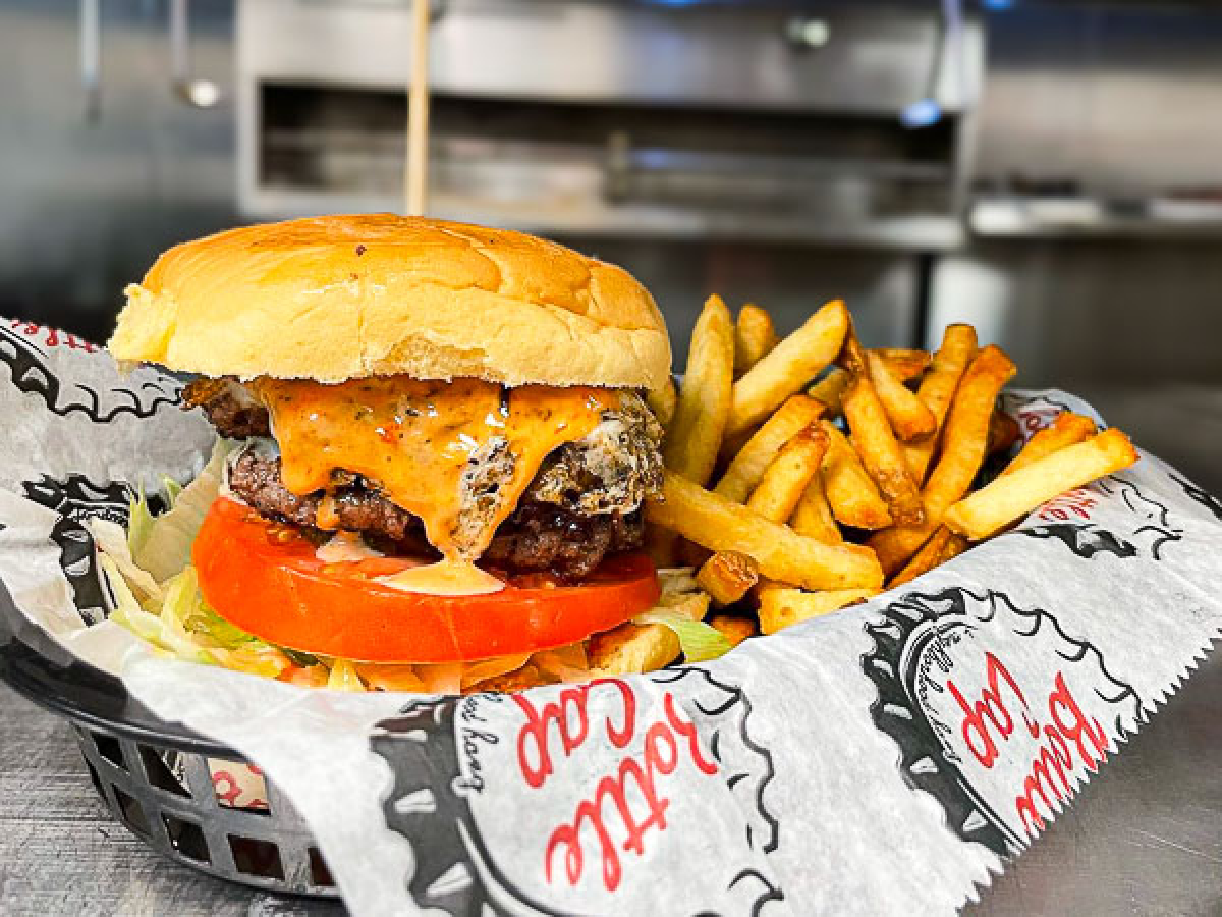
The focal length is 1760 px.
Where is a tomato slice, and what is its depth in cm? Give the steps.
Position in the image: (387, 616)
Edges: (200, 579), (652, 604)
Apparent size = sqrt((652 - 200)^2 + (604 - 579)^2) = 453 px
Actual size ≈ 9.3 cm
Depth = focal length * actual size / apparent size = 1760 * 9.3 / 453 = 36.1 cm
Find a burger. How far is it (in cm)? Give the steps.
Position in the image: (412, 435)
Edges: (127, 304), (656, 577)
Apparent size = sqrt((656 - 127)^2 + (577 - 304)^2) = 595 px
Actual size ≈ 12.1 cm
Depth = focal length * actual size / apparent size = 1760 * 12.1 / 595 = 35.8 cm
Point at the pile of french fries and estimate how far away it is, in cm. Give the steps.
Position in the image: (842, 463)
Edges: (646, 508), (1123, 435)
Apparent size = sqrt((1123 - 646)^2 + (508 - 435)^2) = 483 px
Actual size ≈ 11.5 cm
Depth = focal length * actual size / apparent size = 1760 * 11.5 / 483 = 41.9 cm
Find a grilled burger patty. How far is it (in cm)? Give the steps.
Position in the image: (526, 538)
Edges: (229, 469), (652, 494)
Apparent size = sqrt((652 - 229)^2 + (494 - 469)^2) = 424 px
Actual size ≈ 8.9 cm
Depth = focal length * actual size / apparent size = 1760 * 8.9 / 424 = 36.9 cm
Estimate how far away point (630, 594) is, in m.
0.383
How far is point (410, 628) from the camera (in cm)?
35.6
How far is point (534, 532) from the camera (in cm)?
36.8
